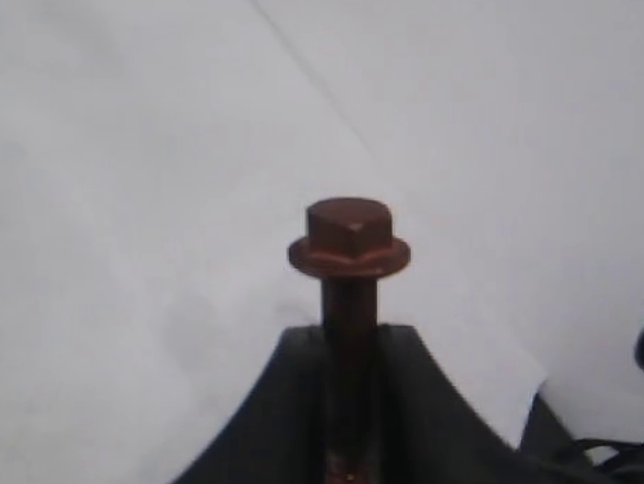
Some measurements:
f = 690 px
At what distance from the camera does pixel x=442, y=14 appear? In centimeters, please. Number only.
62.0
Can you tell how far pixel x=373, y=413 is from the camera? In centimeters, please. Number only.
11.1
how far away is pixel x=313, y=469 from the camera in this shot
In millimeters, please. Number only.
95
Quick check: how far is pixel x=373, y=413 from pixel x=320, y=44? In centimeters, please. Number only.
63.1
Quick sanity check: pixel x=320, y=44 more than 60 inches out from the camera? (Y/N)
N
